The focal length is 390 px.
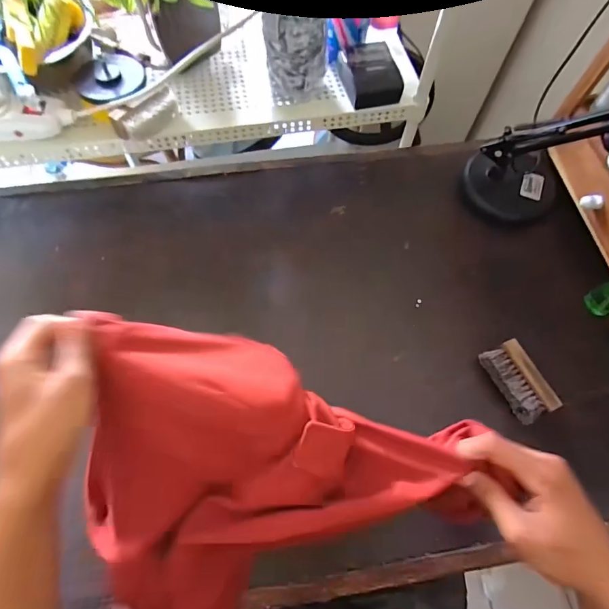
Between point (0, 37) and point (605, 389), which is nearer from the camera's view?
point (605, 389)

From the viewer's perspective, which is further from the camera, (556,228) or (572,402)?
(556,228)

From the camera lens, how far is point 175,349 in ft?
1.166

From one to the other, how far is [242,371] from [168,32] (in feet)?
1.622

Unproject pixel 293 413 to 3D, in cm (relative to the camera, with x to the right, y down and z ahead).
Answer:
(-0.9, 9.7, 34.7)

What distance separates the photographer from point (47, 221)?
59.2 centimetres

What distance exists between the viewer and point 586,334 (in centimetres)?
53.5

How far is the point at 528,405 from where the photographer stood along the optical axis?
1.512 ft

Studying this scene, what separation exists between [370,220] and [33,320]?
45.5 centimetres

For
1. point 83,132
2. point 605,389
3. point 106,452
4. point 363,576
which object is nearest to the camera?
point 106,452

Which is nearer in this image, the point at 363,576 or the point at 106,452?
the point at 106,452

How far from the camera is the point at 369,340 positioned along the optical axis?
545mm

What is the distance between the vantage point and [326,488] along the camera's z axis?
1.149 feet

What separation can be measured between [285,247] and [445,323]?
0.829 ft

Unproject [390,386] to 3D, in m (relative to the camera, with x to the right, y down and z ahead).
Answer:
(0.114, 0.109, 0.520)

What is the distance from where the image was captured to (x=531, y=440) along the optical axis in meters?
0.478

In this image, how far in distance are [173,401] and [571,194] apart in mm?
618

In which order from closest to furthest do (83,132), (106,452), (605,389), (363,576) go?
(106,452), (363,576), (605,389), (83,132)

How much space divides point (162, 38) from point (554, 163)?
1.985 ft

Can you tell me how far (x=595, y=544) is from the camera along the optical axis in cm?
29.3

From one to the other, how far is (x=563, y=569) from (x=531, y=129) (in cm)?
50.0

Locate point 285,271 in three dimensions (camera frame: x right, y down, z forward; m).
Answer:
(-0.028, -0.048, 0.577)

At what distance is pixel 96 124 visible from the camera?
0.574 m
